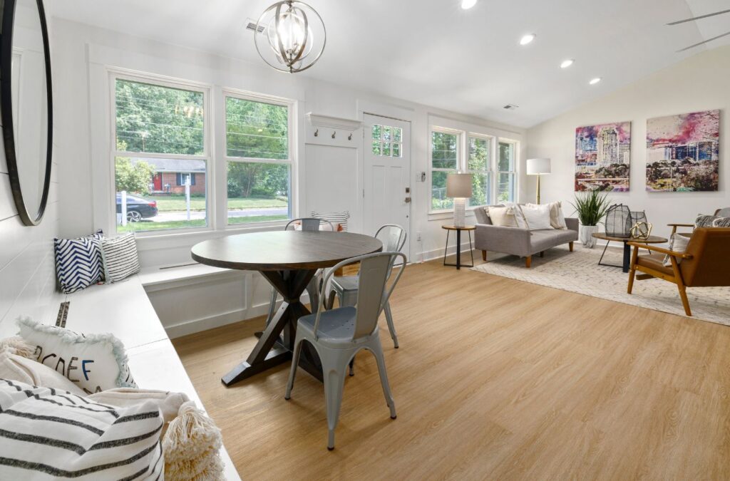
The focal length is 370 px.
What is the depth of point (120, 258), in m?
2.83
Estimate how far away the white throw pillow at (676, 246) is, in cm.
332.0
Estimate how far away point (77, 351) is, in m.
0.90
